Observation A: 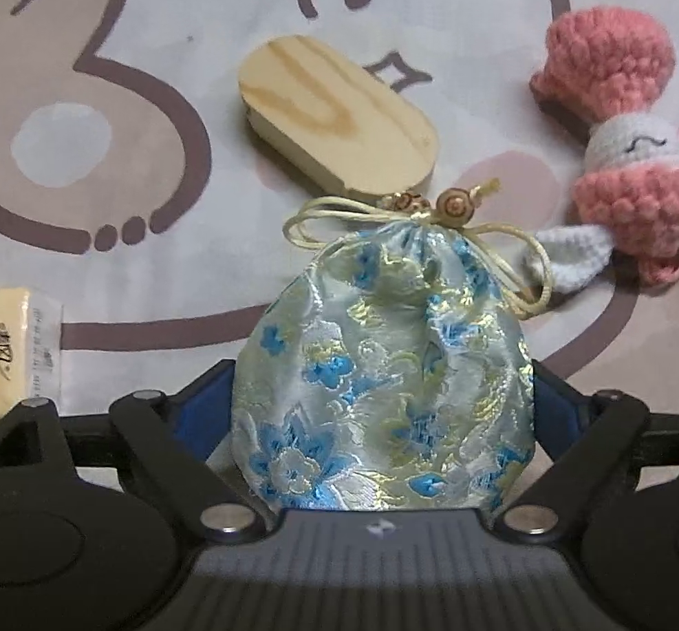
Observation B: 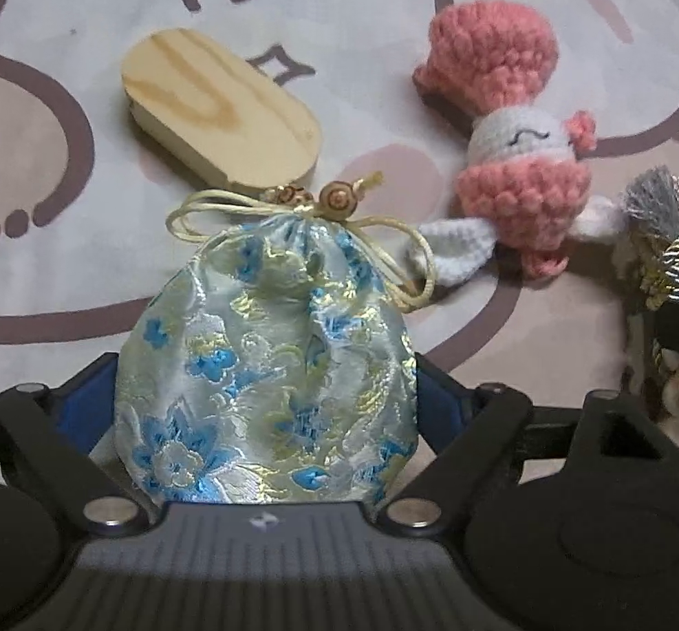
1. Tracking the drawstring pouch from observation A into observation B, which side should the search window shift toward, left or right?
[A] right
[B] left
B
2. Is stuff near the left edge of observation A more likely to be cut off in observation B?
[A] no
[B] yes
B
